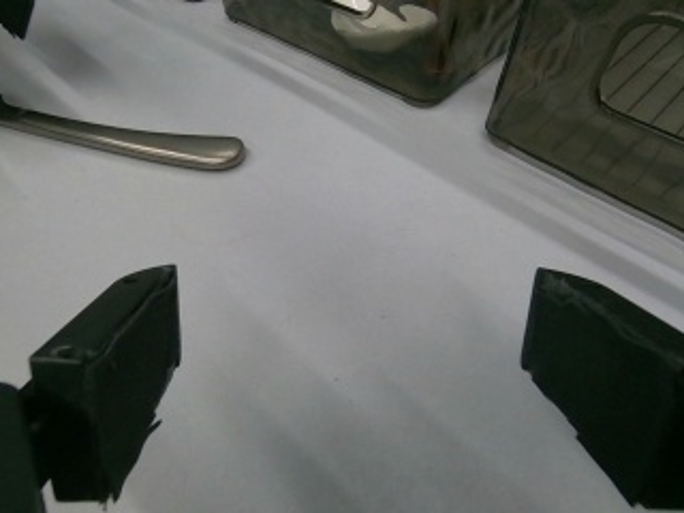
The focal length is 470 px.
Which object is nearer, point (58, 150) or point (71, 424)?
point (71, 424)

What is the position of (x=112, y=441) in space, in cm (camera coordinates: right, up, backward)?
(-3.2, -2.6, -6.2)

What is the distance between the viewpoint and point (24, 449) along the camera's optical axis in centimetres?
4.9

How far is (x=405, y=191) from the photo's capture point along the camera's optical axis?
0.181 metres

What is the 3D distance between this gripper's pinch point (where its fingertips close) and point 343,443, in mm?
43

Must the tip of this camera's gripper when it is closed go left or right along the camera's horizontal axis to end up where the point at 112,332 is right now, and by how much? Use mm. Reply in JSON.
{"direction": "left", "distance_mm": 33}

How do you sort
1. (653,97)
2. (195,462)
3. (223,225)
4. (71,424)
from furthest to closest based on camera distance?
(653,97) → (223,225) → (195,462) → (71,424)

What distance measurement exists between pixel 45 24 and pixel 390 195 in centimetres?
25.1

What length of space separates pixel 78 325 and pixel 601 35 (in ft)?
0.538

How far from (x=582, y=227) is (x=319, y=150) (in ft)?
0.338

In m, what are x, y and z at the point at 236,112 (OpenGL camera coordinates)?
(-0.049, 0.067, -0.212)

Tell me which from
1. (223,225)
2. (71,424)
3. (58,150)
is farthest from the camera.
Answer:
(58,150)

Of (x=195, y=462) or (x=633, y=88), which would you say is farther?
(x=633, y=88)

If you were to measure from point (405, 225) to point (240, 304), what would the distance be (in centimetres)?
6.5

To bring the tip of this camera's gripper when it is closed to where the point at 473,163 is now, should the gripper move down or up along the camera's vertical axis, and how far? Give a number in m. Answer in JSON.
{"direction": "up", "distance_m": 0.044}

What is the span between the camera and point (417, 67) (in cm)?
20.3

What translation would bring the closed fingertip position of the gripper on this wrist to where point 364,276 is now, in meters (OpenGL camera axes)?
(0.007, 0.000, -0.042)

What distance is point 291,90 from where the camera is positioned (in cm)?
22.3

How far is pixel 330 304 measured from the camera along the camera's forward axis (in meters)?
0.148

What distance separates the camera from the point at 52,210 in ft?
0.568

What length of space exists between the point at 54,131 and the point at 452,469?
20.6 cm

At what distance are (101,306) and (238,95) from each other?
173mm

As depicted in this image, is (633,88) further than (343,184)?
Yes

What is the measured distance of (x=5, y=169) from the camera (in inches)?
7.39

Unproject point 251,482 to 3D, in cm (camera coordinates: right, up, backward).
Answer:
(-2.3, -5.7, -11.5)

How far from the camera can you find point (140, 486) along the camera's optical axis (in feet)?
0.372

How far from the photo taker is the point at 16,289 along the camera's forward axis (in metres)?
0.150
